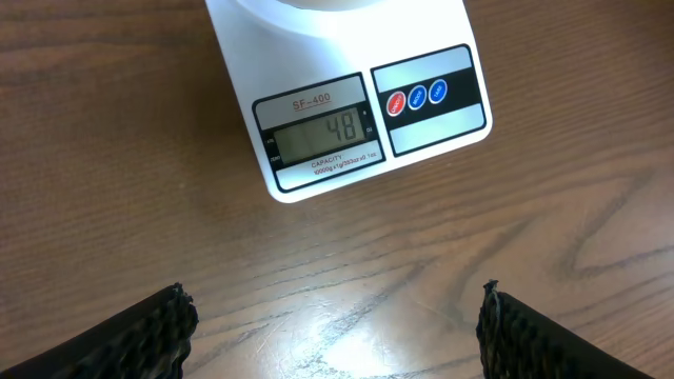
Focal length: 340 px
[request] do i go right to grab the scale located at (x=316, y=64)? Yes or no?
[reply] No.
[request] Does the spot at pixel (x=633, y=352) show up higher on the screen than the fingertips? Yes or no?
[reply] No.
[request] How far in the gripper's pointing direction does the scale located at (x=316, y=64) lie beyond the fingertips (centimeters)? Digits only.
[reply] 13.9
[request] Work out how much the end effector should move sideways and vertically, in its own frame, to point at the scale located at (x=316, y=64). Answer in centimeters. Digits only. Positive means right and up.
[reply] [-1.3, 5.0]
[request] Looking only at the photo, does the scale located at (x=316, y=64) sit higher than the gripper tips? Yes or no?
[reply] Yes.
